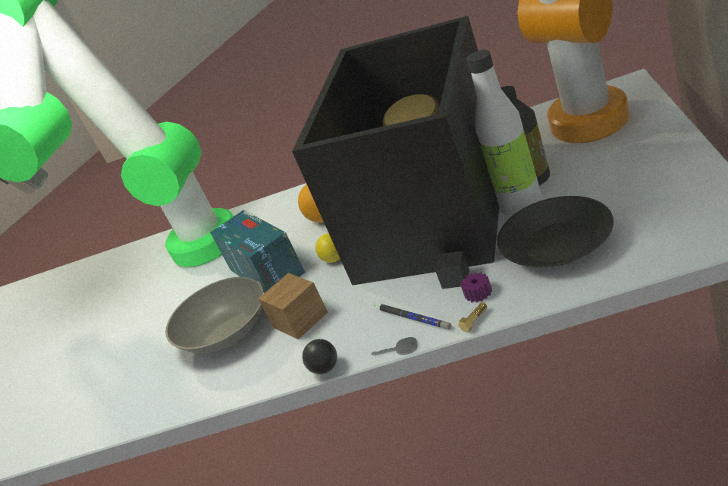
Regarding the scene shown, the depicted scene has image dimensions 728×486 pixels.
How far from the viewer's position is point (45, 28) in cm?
117.7

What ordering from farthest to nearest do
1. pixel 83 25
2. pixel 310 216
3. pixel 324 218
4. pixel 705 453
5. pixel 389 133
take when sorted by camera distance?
pixel 83 25
pixel 705 453
pixel 310 216
pixel 324 218
pixel 389 133

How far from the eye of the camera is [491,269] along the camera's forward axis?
108.4cm

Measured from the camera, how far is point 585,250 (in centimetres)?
103.6

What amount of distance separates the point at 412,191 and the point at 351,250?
131mm

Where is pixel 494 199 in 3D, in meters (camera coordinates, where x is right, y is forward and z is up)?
(0.180, 1.164, 0.060)

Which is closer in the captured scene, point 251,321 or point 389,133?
point 389,133

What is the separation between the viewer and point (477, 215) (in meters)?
1.053

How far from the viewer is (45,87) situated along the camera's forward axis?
1.170 meters

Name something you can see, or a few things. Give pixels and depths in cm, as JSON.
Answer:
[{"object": "box", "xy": [256, 250], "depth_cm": 117.4}, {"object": "cube", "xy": [451, 269], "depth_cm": 106.1}]

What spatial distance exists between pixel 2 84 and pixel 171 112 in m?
3.006

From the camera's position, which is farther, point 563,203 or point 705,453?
point 705,453

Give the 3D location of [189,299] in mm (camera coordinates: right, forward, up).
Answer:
(-250, 1207, -81)

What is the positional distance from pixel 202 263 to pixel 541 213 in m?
0.549

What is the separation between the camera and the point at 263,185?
3.102 m

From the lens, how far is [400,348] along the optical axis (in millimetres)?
1016

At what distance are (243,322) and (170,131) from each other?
0.337 m

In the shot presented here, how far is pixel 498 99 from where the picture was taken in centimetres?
107.4
